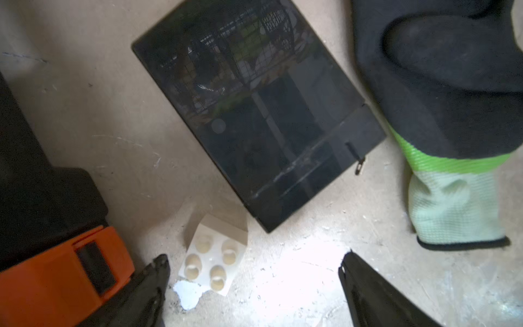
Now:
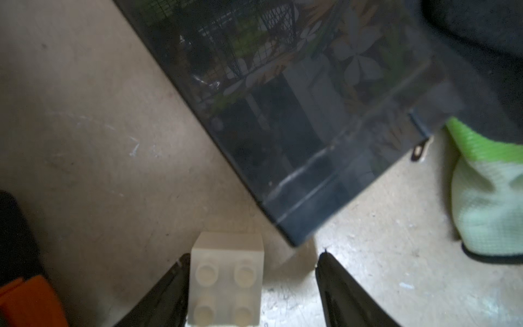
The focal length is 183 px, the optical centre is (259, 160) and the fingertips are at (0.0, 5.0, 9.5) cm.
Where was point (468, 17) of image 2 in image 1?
[413, 58]
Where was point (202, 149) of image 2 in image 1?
[208, 160]
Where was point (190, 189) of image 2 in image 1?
[200, 192]
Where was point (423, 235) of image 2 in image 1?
[386, 228]
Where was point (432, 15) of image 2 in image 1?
[387, 54]
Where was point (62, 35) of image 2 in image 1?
[103, 76]
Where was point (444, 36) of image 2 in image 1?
[398, 70]
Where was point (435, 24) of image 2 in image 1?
[392, 60]
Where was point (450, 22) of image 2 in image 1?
[400, 61]
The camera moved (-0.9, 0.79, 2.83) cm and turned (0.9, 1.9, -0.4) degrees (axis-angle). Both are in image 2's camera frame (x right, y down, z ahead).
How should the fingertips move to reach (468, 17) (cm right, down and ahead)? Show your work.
Same point in image 1: (413, 58)
Lens distortion: small
Without the rotation = (413, 58) rotated by (-0.9, -1.9, 0.4) degrees = (402, 65)
Disparity in x = 402 − 468 = -66 px
Pixels from centre = 402 − 259 = 143 px
Depth = (focal length × move right − pixels from centre × move ahead) ÷ disparity = (183 × (-0.9) − 143 × 2.83) ÷ (-66) = (-164.7 − 404.69) ÷ (-66) = -569.39 ÷ (-66) = 8.6 cm
Right of the camera ≈ 9.9 cm
Down from the camera ≈ -6.3 cm
Offset = (right, down, depth) − fingertips = (9.9, -6.3, 8.6) − (0.0, 5.0, 9.5) = (9.9, -11.3, -0.9) cm
Would closing now pinch that exact spot? no
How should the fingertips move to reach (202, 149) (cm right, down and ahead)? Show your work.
Same point in image 1: (208, 160)
Lens distortion: small, but non-square pixels can throw off triangulation
Depth by eye ≈ 10.0 cm
Right of the camera = (x − centre x) × depth ÷ focal length = (202 − 259) × 10.0 ÷ 183 = -3.1 cm
Down from the camera = (y − centre y) × depth ÷ focal length = (149 − 160) × 10.0 ÷ 183 = -0.6 cm
Offset = (right, down, depth) − fingertips = (-3.1, -0.6, 10.0) − (0.0, 5.0, 9.5) = (-3.1, -5.6, 0.5) cm
Would closing now pinch that exact spot? no
